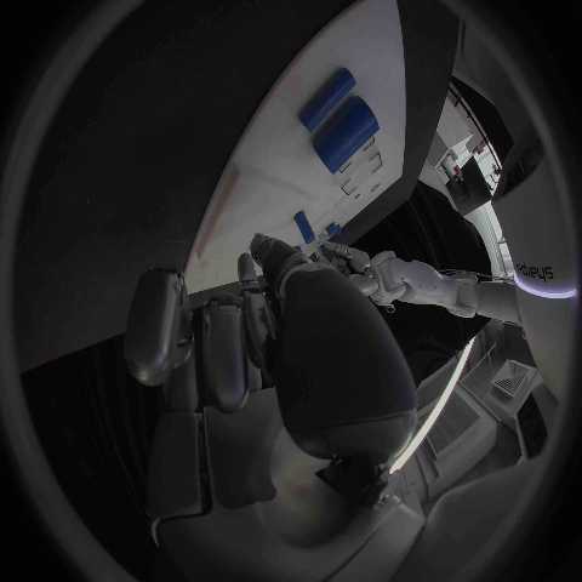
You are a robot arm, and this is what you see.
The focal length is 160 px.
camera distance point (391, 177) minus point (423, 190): -0.718 meters
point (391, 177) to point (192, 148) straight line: 0.386 meters
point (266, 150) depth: 0.118 meters
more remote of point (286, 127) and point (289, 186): Point (289, 186)
